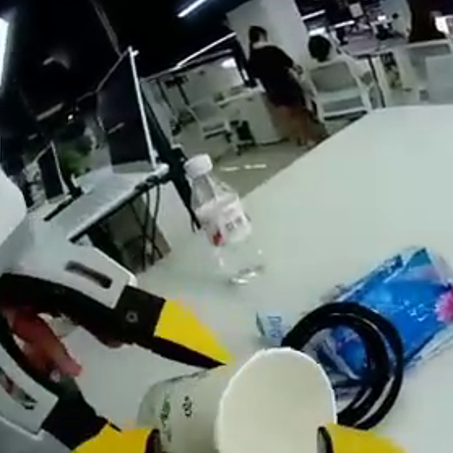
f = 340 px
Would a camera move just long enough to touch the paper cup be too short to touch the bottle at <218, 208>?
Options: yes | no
yes
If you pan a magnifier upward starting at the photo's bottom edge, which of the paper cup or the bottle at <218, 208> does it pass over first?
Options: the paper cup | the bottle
the paper cup
